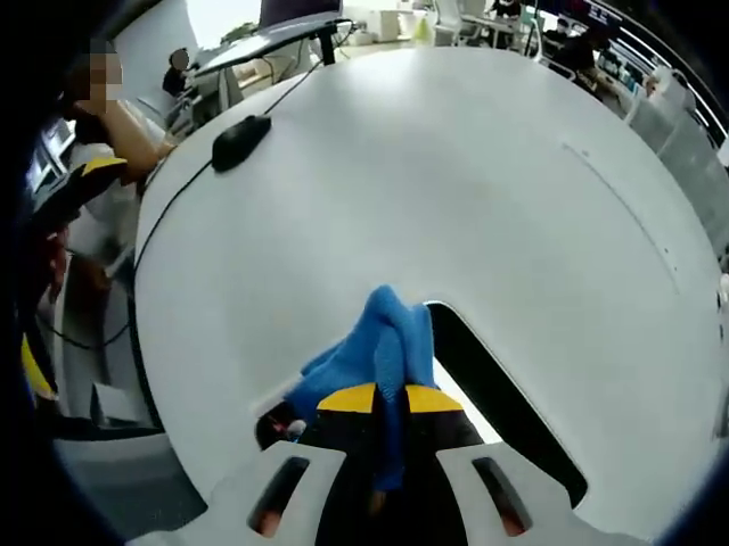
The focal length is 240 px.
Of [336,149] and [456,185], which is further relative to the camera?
[336,149]

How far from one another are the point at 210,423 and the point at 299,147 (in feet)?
0.916

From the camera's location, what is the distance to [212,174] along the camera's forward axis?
229mm

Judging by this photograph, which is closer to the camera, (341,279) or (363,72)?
(341,279)

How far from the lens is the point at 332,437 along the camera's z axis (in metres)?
0.065

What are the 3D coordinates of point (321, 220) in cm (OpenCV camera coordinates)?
(-4.5, -4.6, 18.4)

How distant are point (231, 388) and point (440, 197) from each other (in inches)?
8.63

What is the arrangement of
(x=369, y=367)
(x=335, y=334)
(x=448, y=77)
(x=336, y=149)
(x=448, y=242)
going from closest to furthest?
(x=369, y=367) < (x=335, y=334) < (x=448, y=242) < (x=336, y=149) < (x=448, y=77)

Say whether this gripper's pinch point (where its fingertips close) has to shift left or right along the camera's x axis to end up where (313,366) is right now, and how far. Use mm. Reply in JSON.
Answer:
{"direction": "left", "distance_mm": 50}

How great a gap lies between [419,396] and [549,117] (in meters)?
0.443

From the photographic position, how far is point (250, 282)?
167 millimetres

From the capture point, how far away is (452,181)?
0.193 m

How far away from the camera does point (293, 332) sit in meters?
0.150

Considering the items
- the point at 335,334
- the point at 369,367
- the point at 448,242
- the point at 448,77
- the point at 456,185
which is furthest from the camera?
the point at 448,77

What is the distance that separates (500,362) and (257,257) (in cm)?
19.2

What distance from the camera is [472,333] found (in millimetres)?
140

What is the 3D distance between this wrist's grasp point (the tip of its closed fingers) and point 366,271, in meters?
0.073

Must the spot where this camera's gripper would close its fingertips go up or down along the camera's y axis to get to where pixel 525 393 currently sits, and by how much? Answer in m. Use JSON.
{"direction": "down", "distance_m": 0.021}

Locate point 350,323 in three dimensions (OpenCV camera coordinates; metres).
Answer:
(-0.018, 0.029, 0.151)

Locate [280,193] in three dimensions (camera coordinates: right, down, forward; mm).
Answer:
(-90, -78, 200)

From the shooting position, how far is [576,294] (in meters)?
0.146

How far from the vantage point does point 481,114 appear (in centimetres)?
24.3

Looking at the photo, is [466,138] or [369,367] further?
[466,138]

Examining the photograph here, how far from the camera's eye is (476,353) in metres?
0.135

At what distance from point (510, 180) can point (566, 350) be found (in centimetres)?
16.0

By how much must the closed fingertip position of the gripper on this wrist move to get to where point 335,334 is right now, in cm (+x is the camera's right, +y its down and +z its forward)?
(-3.9, -1.9, 2.1)

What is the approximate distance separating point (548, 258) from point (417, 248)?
11.0 centimetres
